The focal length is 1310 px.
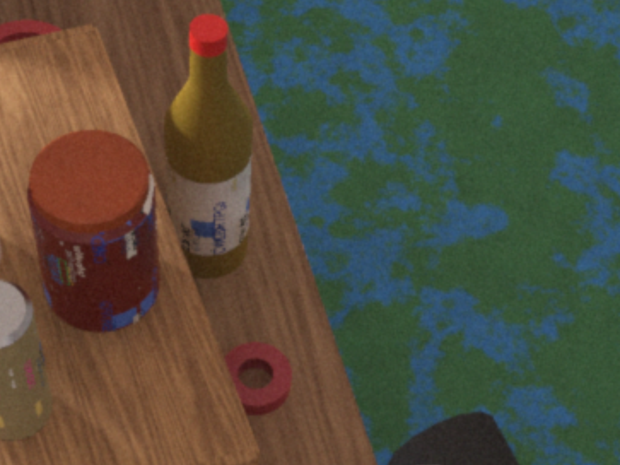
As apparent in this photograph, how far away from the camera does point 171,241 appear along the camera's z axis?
1017 mm

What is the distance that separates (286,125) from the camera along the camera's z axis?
7.042 feet

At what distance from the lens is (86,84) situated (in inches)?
43.40

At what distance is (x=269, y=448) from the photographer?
1152 mm

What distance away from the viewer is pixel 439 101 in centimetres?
219.7
